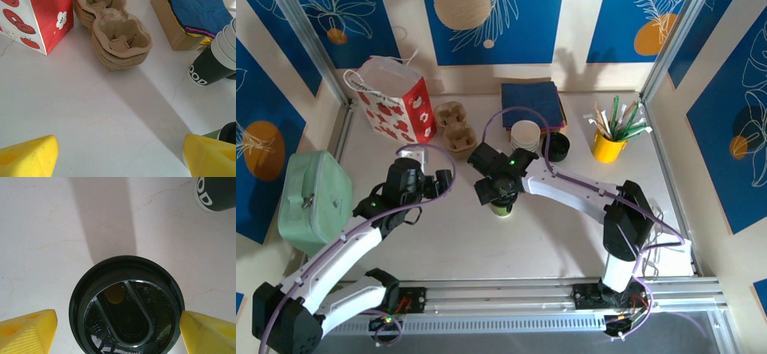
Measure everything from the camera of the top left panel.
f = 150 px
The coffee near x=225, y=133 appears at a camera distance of 0.19 metres.
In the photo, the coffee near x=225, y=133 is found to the right of the gripper.
